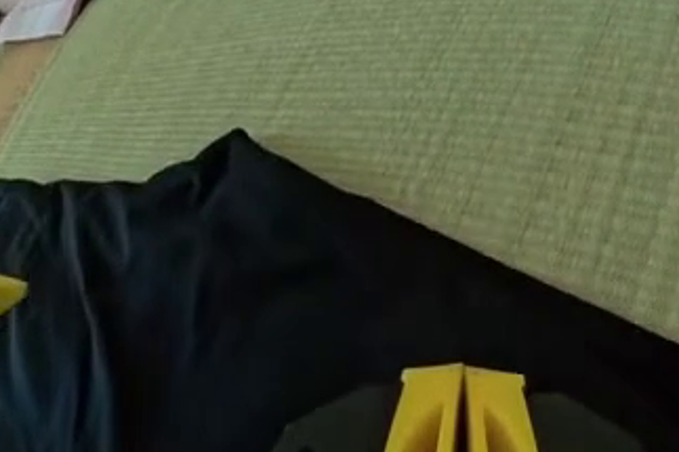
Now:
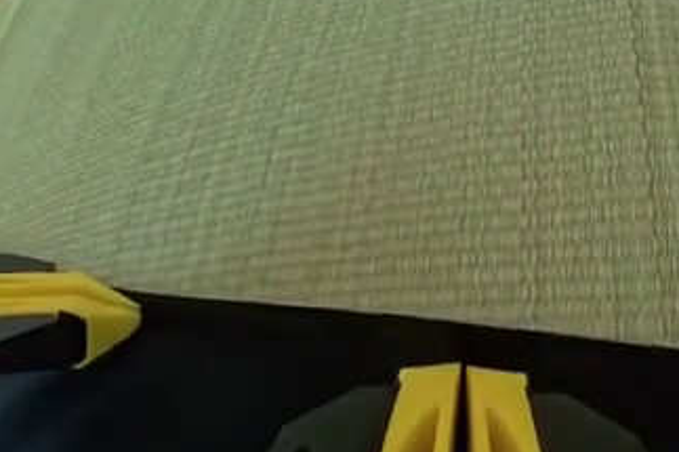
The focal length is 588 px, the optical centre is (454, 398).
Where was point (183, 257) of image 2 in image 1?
[632, 267]
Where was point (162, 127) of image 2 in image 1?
[586, 76]
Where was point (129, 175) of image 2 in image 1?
[534, 122]
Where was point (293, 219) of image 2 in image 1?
out of view
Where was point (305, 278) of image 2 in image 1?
out of view
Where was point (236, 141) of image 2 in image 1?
out of view
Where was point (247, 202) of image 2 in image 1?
out of view
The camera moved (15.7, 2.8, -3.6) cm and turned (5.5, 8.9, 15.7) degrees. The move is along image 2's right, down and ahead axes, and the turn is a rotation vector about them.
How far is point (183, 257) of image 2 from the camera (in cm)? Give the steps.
Match in image 1: (632, 267)
Lens distortion: too large to triangulate
Depth: about 27.3 cm
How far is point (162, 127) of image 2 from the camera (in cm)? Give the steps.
Match in image 1: (586, 76)
Lens distortion: too large to triangulate
Depth: about 30.7 cm
